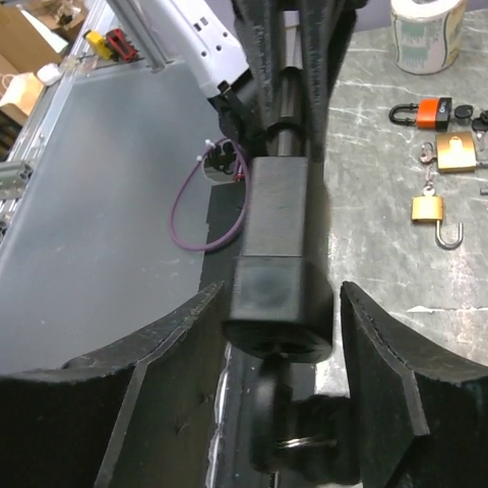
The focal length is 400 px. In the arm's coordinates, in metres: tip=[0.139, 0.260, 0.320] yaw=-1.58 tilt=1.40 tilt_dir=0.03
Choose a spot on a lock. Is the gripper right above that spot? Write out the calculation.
Lock: pixel (455, 146)
Going straight down, the gripper lands at: (365, 406)
Error right in the image ≈ 0.144 m
Error up in the image ≈ 0.309 m
Image right, in the arm's axes = (cos(yaw), sin(yaw)) = (cos(-1.58), sin(-1.58)) = (-0.009, -1.000)
Image up, in the arm's axes = (-sin(yaw), cos(yaw)) = (1.000, -0.009)
Move = error right × image right + error up × image up = 0.144 × (-0.009, -1.000) + 0.309 × (1.000, -0.009) = (0.308, -0.147) m
New position = tip + move = (0.139, 0.260) + (0.308, -0.147) = (0.447, 0.113) m
Distance to move = √(0.308² + (-0.147)²) = 0.341 m
Lined up (within 0.02 m)? 0.341 ≥ 0.02, so no
